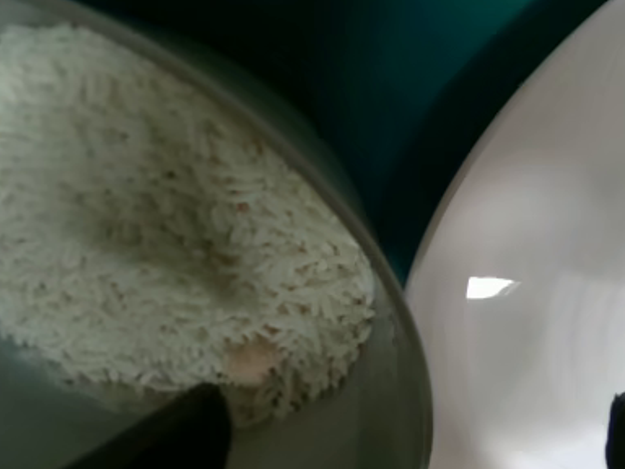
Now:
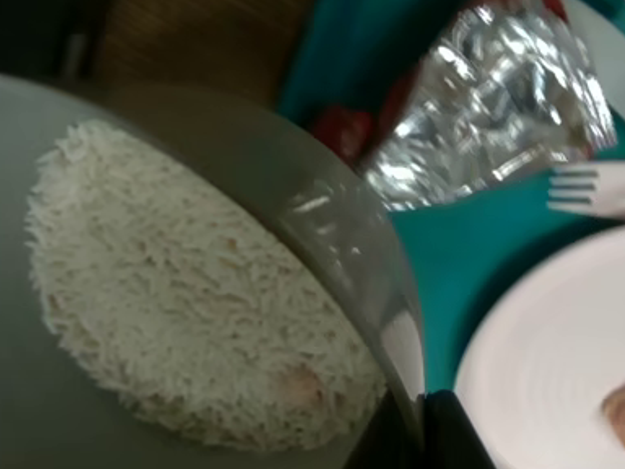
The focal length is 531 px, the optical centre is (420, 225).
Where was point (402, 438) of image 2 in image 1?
on the gripper
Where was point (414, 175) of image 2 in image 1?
out of view
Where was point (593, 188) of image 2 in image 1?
out of view
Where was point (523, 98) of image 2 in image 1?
out of view
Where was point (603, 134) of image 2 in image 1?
out of view
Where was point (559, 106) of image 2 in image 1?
out of view
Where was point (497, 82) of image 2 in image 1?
out of view
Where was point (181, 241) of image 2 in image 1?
moved
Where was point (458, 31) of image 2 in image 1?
out of view
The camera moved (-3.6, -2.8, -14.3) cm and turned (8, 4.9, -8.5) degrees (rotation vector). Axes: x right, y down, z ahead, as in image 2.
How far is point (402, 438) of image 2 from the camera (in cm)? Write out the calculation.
Same point in image 1: it moves with the camera, so can't triangulate
Depth by eye ~ 7.2 cm
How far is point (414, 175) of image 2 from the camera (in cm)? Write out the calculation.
Same point in image 1: out of view, so can't triangulate
Depth by eye ~ 19.0 cm
